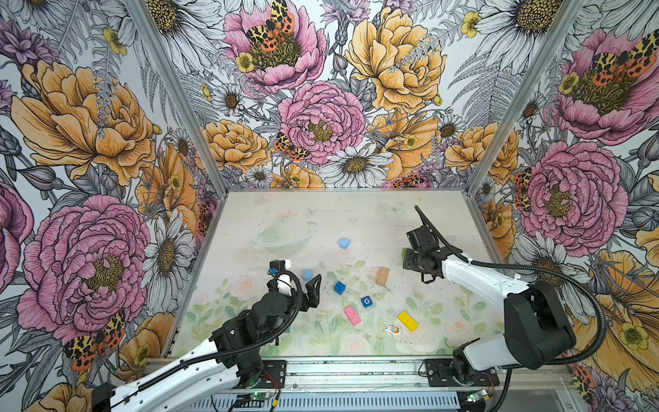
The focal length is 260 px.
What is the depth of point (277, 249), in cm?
103.6
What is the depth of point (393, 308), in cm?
87.8
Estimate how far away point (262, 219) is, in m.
1.128
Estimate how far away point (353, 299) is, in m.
0.901
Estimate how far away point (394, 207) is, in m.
1.164
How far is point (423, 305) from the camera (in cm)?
88.8
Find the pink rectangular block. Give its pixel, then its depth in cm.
(350, 311), 86.4 cm
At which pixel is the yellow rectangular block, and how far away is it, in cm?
(404, 315), 85.8 cm
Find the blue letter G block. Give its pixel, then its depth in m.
(366, 301), 0.883 m
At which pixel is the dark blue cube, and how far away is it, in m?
(339, 287), 0.913 m
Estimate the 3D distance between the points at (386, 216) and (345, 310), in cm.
45.8
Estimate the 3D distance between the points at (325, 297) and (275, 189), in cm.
61.1
